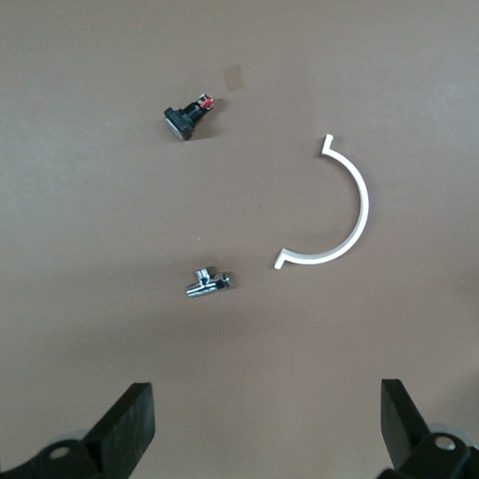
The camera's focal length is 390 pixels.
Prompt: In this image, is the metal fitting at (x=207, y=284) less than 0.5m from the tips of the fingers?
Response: Yes

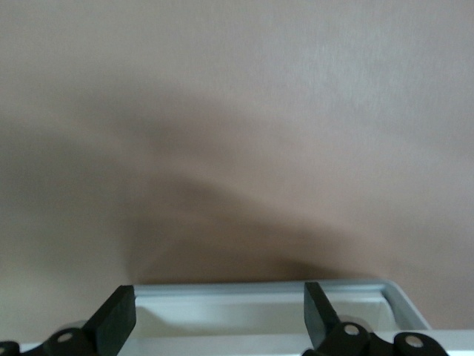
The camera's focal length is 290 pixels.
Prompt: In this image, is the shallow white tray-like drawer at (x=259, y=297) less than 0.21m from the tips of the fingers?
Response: Yes

